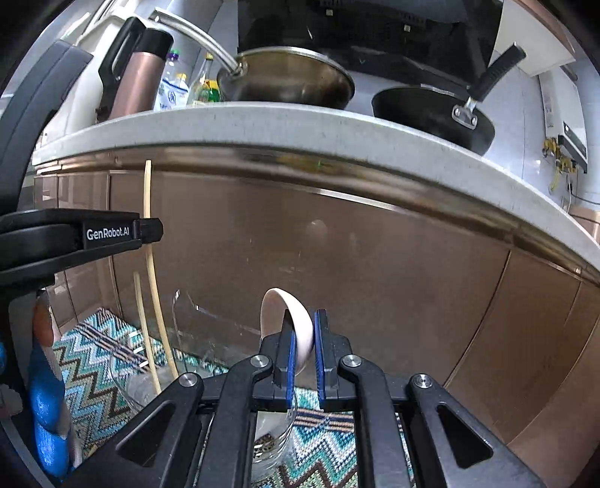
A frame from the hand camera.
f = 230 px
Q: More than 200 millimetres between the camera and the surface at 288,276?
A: yes
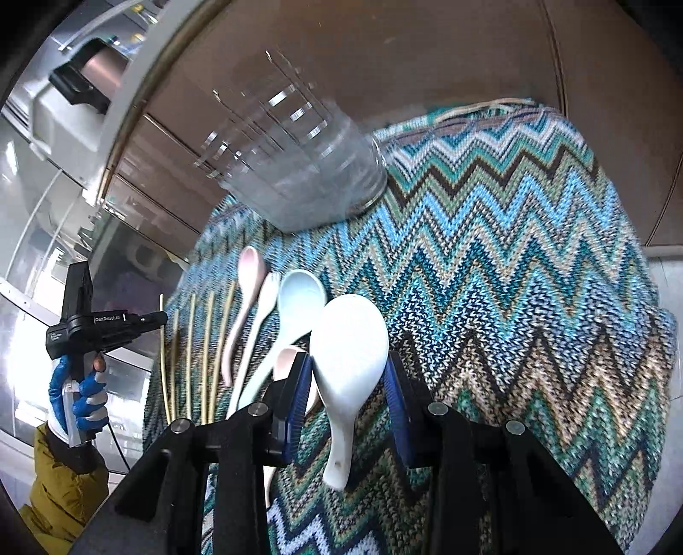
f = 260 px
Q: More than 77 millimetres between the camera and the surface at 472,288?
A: yes
